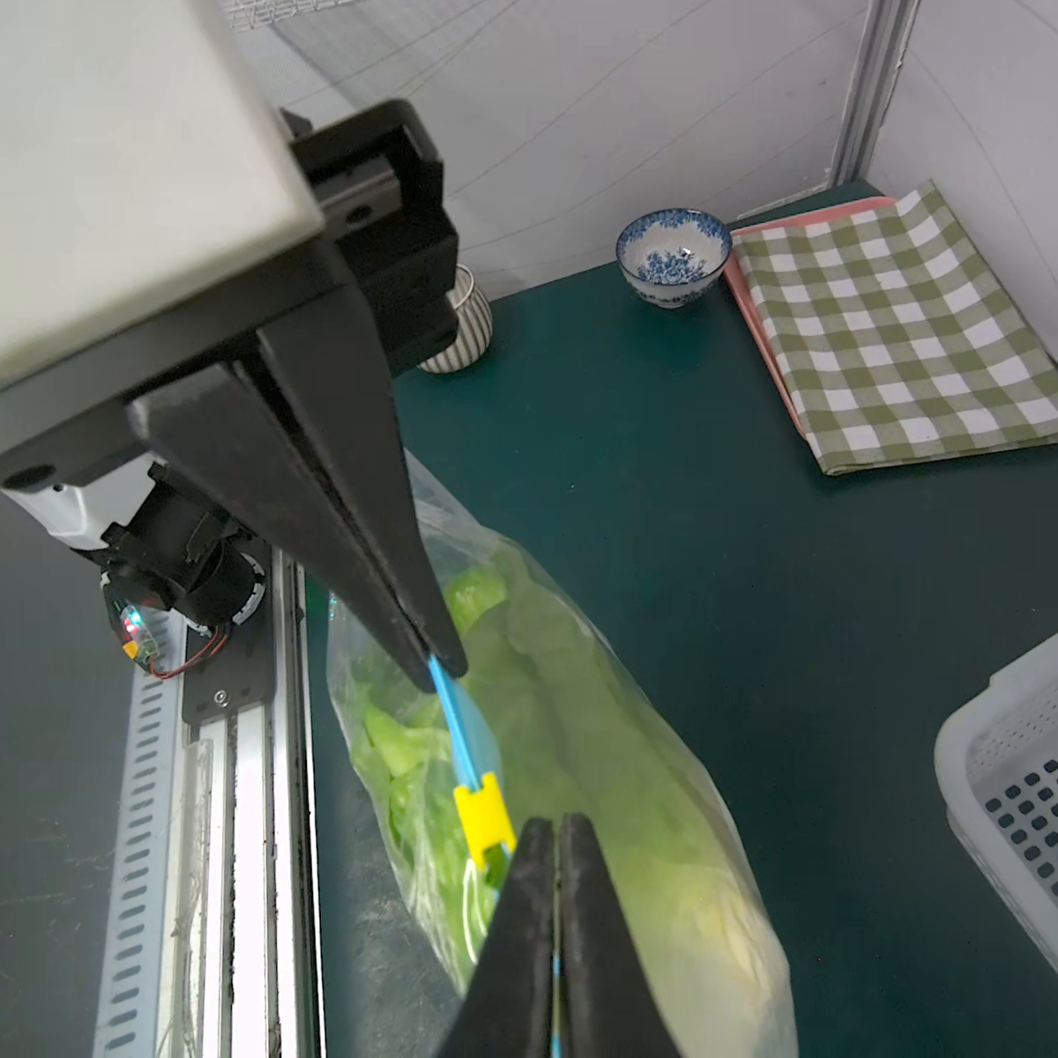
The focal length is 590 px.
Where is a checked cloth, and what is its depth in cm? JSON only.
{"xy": [917, 372], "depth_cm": 57.4}
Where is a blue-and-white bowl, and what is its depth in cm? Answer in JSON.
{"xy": [676, 244], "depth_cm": 66.9}
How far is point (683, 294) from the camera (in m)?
0.625
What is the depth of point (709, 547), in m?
0.513
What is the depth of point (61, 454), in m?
0.097
